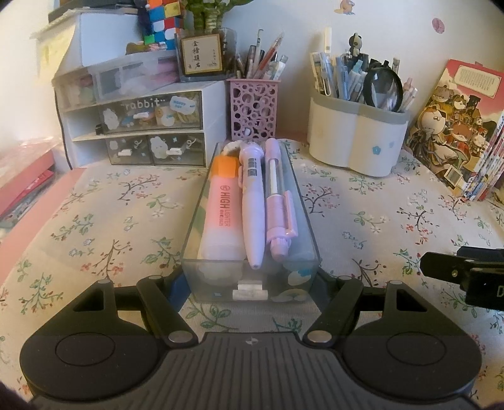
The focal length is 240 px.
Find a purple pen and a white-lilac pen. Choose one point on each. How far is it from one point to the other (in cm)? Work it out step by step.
Purple pen: at (278, 208), depth ≈ 12.8 cm
White-lilac pen: at (252, 195), depth ≈ 13.7 cm
Difference across the image ≈ 1.6 cm
Depth difference = 13.7 − 12.8 = 0.9 cm
Total distance = √(difference across the image² + depth difference²) = √(1.6² + 0.9²) = 1.8 cm
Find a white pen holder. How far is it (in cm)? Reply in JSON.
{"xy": [353, 138], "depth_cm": 25.4}
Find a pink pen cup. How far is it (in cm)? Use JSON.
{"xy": [254, 108], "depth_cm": 31.8}
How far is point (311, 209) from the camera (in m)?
0.22
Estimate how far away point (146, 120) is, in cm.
24.3
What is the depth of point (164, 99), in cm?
22.7
